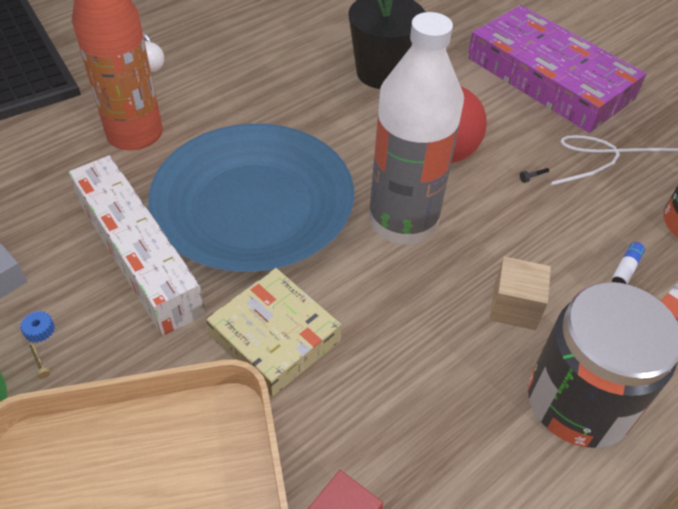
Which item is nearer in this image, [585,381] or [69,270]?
[585,381]

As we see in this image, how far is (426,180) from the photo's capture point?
1.996 ft

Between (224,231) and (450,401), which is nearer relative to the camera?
(450,401)

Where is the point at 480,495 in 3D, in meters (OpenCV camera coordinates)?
(0.104, 0.177, 0.523)

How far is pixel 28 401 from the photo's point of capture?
0.530m

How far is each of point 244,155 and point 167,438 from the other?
30.9 cm

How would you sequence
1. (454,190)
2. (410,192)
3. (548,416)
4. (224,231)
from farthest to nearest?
(454,190)
(224,231)
(410,192)
(548,416)

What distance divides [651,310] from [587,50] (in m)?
0.423

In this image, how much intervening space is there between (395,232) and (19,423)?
35.3cm

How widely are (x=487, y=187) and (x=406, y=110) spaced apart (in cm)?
19.9

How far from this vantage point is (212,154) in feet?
2.376

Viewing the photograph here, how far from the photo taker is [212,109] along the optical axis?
0.789 metres

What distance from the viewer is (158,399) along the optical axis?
0.561 meters

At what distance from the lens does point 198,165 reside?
0.715m

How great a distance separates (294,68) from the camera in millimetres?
839

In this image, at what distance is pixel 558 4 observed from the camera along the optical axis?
3.092ft

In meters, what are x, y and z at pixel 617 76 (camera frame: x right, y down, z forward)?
(0.307, -0.196, 0.786)
